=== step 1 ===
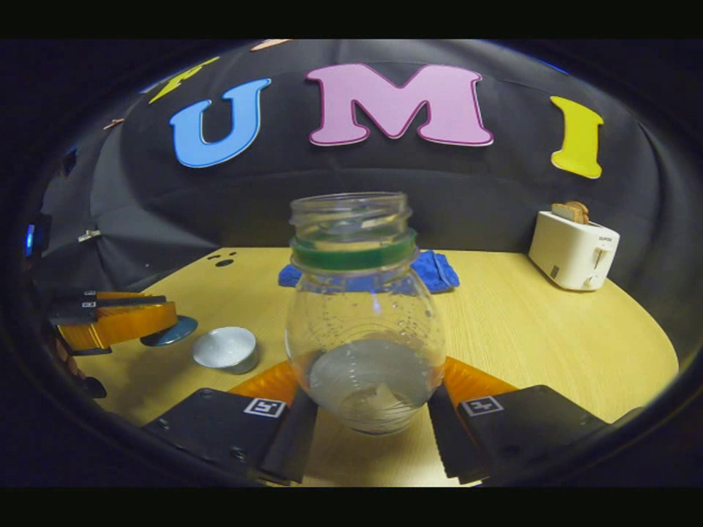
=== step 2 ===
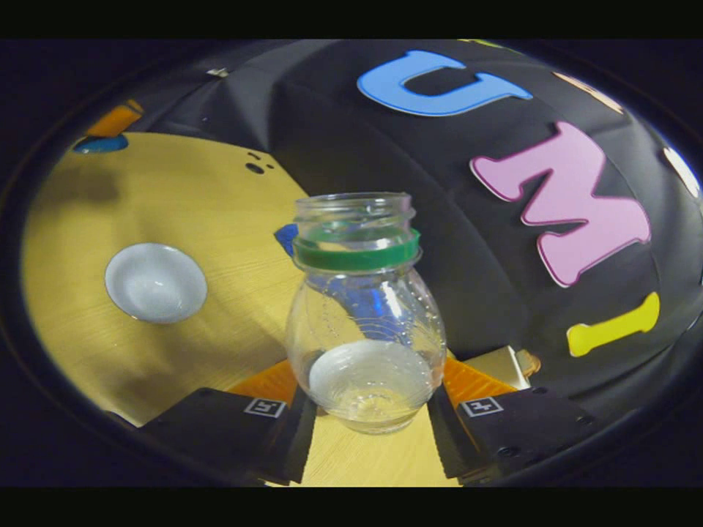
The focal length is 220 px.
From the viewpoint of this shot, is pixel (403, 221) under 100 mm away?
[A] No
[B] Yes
[B] Yes
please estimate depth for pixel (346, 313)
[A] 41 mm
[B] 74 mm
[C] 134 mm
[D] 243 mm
[B] 74 mm
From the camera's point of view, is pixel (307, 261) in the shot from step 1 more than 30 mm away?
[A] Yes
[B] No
[A] Yes
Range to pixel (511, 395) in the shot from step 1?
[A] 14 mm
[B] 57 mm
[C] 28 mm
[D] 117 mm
[B] 57 mm
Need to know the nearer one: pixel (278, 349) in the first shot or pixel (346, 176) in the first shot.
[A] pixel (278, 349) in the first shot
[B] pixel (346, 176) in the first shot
[A] pixel (278, 349) in the first shot
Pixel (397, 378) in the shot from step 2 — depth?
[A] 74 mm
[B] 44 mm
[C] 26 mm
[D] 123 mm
[A] 74 mm
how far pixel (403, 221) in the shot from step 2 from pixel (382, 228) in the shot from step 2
10 mm
